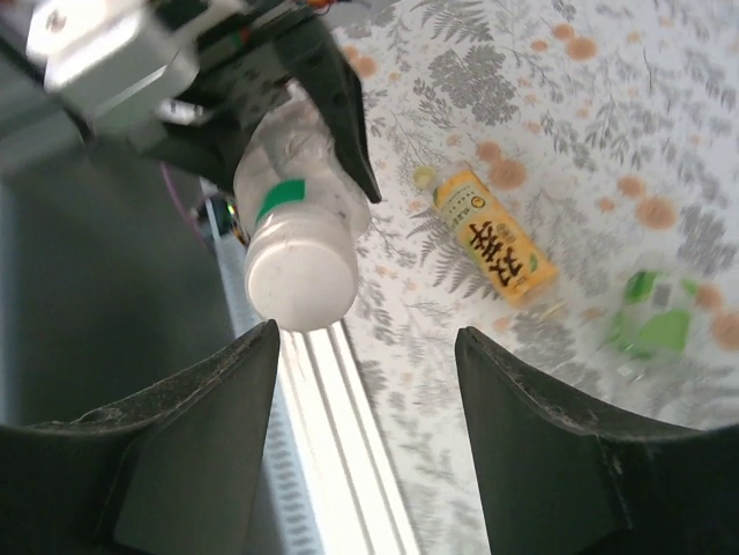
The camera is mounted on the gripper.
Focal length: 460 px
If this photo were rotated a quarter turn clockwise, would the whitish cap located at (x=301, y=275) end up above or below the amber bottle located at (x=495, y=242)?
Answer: above
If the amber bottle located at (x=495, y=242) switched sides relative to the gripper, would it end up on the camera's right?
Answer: no
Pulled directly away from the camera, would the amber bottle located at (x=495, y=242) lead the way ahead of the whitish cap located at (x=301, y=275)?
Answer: yes
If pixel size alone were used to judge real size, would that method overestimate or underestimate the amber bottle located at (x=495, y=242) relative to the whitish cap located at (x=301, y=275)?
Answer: underestimate
